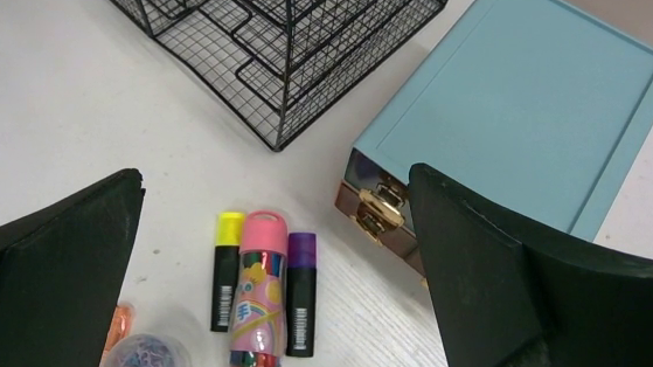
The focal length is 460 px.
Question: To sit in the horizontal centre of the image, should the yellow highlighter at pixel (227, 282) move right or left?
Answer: right

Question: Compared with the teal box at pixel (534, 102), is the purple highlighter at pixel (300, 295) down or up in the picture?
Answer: down

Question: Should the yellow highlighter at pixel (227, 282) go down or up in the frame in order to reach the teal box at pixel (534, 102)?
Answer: up

